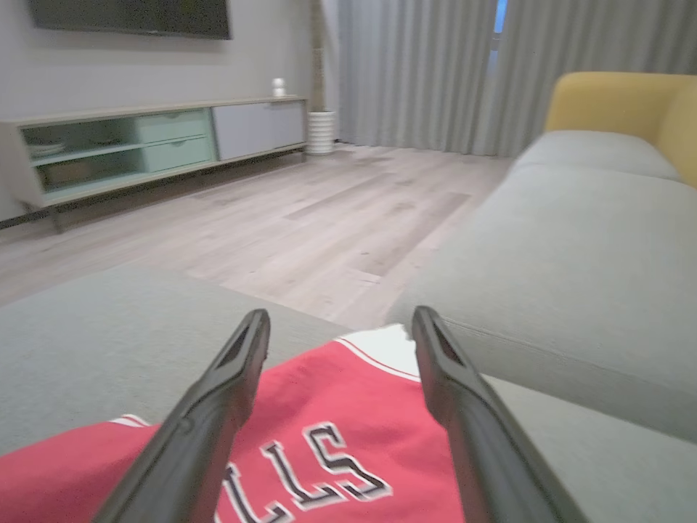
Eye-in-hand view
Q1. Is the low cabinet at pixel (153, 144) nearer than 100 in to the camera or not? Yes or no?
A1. Yes.

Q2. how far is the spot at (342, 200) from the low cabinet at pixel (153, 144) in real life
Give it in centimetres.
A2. 105.3 cm.

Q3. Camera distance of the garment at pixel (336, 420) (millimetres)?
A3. 254 mm.

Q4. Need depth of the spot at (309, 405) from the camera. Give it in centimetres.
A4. 26.5 cm.

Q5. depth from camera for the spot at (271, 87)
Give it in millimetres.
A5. 2963 mm.

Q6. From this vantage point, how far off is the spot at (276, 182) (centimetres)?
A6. 246.3 cm.

